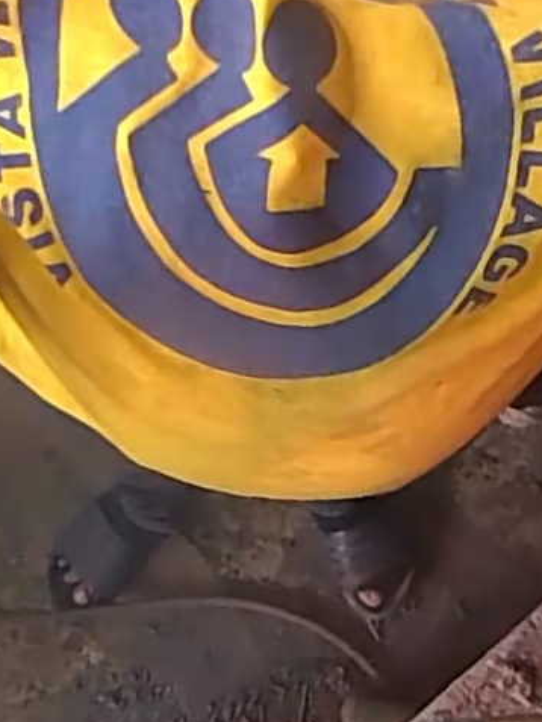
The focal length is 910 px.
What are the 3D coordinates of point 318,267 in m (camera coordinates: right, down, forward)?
(0.014, -0.026, 0.259)

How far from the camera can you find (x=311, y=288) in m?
0.26

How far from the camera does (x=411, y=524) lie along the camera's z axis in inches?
46.79

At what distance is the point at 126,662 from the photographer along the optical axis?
1163mm

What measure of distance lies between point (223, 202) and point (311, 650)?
1.03 meters

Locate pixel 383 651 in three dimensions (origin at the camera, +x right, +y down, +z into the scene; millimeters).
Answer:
(149, 383, 1187)

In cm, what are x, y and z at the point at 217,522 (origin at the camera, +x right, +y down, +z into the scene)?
(-7.2, 22.1, 123.4)

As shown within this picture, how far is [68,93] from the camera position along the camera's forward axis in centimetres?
25.7

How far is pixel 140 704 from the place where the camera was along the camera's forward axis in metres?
1.15

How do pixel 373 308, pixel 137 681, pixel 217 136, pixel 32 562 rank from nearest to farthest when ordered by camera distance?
pixel 217 136 < pixel 373 308 < pixel 137 681 < pixel 32 562

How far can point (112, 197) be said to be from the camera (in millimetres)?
263

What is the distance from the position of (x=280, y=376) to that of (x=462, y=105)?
0.10m

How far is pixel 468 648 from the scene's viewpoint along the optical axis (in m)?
1.19

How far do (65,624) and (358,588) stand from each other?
38.0 cm

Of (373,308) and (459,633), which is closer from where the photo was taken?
(373,308)

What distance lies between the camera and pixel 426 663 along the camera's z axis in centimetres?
117.9

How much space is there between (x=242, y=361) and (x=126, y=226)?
0.178 feet

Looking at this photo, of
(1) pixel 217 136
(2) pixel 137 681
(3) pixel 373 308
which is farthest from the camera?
(2) pixel 137 681

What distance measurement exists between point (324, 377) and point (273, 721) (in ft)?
3.18

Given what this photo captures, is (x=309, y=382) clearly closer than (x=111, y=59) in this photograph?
No

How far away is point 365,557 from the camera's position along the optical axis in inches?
46.06

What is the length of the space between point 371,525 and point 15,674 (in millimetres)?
494

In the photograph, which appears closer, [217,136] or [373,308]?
[217,136]
